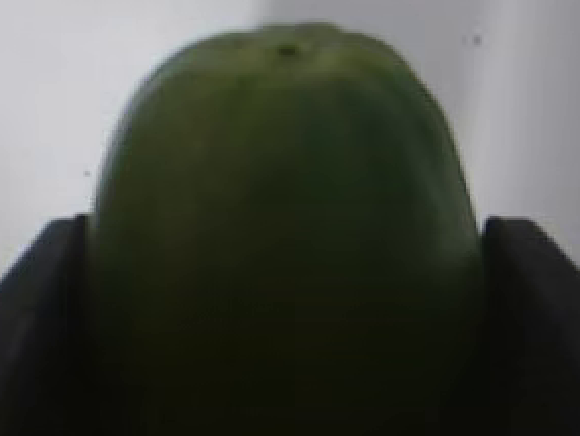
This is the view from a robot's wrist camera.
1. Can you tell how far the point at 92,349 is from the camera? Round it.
11 cm
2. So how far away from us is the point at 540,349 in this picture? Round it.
9 cm
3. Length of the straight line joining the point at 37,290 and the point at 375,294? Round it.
3 cm
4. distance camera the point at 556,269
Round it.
10 cm
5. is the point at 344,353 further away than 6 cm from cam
yes
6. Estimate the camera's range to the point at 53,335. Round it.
10 cm
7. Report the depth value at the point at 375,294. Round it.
10 cm
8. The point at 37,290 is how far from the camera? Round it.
10 cm
